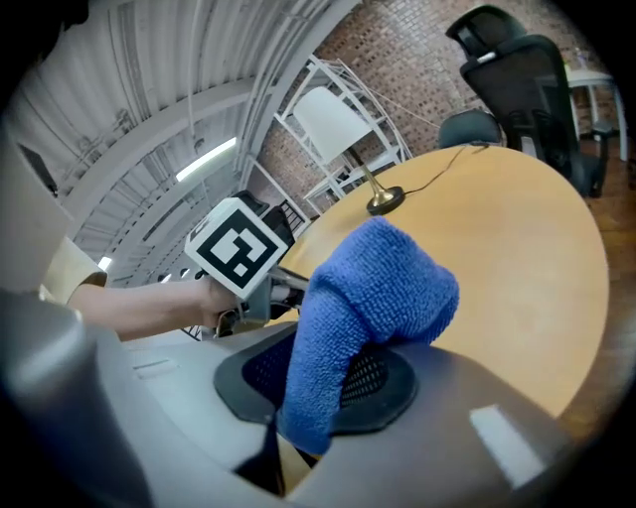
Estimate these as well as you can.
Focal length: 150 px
Q1. What depth does the camera see the blue cloth at x=370, y=299 at (inches)? Leave out the unit.
A1. 2.5

Q2. Tell me how far into the scene pixel x=300, y=131 sits, measured from the camera. Give it in inches. Leave out the unit.
A2. 89.4

Q3. Going by depth from the camera, is pixel x=373, y=306 the nearer one relative to pixel x=180, y=266? Answer yes or no.
A3. yes

Q4. In this picture, how far from the camera is pixel x=303, y=163 (inches)? Leave out the unit.
A4. 113.6

Q5. Which object, pixel x=423, y=263 or pixel x=305, y=273, has more distance to the camera?
A5. pixel x=305, y=273

Q6. How far does pixel x=316, y=309 lie from the point of view of this shot (inches)? Leave out the unit.
A6. 2.7

